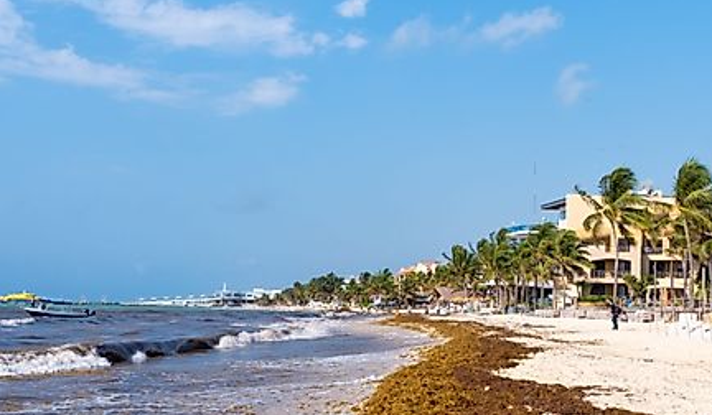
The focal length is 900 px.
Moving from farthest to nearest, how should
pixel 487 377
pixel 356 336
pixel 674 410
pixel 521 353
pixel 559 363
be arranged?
pixel 356 336, pixel 521 353, pixel 559 363, pixel 487 377, pixel 674 410

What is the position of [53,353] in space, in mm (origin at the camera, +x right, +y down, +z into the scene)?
(-8835, 4303, 26632)

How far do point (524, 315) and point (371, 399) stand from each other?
211 ft

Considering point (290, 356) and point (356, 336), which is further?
point (356, 336)

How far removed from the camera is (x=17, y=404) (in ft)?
51.6

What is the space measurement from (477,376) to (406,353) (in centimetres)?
1403

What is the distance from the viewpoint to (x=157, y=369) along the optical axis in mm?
24505

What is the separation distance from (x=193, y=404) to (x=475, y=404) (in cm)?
522

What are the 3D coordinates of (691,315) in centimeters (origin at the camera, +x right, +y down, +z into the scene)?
(1547, 498, 4042)

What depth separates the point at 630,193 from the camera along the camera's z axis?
68029 mm

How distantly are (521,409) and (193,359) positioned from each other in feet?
61.7

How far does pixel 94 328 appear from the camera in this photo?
55.0 metres

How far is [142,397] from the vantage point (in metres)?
16.7

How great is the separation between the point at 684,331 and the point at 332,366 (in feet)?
55.9

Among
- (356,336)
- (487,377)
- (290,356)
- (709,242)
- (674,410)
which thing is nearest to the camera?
(674,410)

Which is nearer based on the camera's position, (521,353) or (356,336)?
(521,353)

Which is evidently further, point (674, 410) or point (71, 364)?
point (71, 364)

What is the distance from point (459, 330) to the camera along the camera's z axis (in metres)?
51.1

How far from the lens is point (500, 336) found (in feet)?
125

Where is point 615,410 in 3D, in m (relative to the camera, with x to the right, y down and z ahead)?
(3.31, 2.60, 11.16)

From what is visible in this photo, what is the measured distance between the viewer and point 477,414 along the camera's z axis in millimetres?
11684

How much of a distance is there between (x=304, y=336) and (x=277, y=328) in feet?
29.5

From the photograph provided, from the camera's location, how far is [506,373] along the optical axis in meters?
18.6
